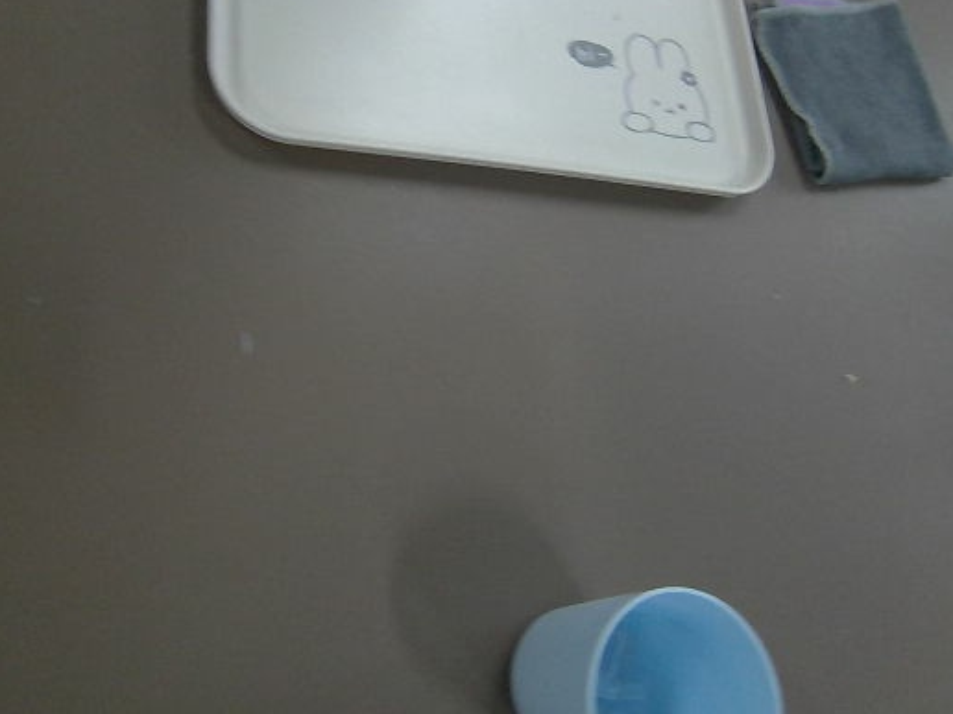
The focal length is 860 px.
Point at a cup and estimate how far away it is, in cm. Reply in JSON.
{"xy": [667, 650], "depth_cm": 34.3}
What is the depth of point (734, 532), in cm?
41.1
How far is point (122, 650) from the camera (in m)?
0.305
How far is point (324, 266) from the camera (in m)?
0.377
